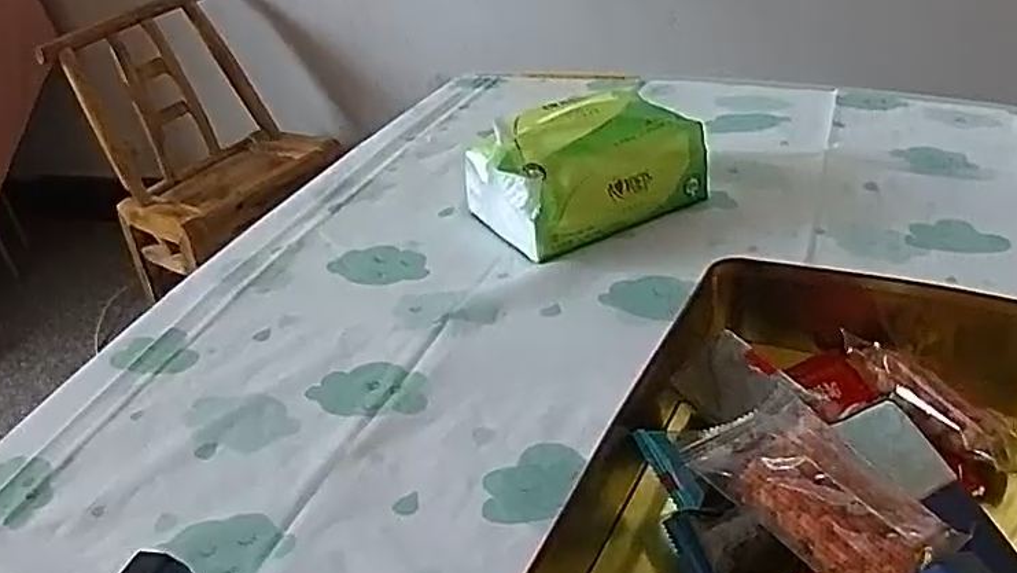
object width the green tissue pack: 0.090 m
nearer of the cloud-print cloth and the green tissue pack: the cloud-print cloth
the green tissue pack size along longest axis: 0.158 m
